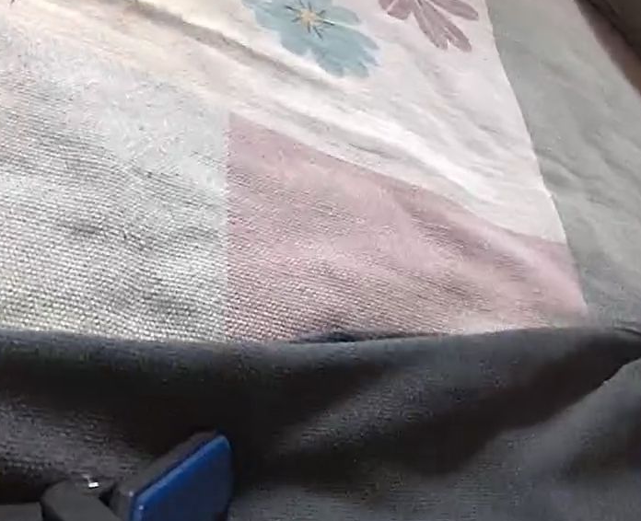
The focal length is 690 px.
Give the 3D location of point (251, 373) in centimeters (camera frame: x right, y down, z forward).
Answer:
(-1.6, 2.5, 15.5)

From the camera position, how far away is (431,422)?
7.05 inches

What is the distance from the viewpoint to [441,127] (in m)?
0.303

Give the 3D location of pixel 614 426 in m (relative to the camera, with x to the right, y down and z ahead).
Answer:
(0.105, 0.061, 0.227)

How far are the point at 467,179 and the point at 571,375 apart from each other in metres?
0.103

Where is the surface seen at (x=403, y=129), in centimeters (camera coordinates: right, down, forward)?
(3.4, -5.5, 28.4)

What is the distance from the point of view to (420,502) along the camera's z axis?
167 mm

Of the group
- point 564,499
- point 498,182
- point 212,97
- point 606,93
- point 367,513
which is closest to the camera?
point 367,513

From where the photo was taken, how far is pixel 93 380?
0.434 feet

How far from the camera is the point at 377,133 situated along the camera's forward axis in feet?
0.880

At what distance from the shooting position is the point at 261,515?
0.143m

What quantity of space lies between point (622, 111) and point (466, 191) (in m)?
0.253

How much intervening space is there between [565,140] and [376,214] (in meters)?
0.187

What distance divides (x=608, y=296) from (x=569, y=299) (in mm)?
35

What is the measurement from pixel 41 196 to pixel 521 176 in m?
0.228

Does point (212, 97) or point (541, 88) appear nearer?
point (212, 97)

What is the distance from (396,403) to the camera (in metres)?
0.174

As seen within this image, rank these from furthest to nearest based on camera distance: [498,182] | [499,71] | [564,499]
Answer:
[499,71], [498,182], [564,499]

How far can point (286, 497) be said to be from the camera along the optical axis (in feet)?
0.487

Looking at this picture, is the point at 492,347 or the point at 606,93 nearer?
the point at 492,347

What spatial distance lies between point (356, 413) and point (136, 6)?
0.159 metres

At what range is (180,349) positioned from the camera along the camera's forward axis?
0.482 ft

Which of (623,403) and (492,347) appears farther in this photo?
(623,403)
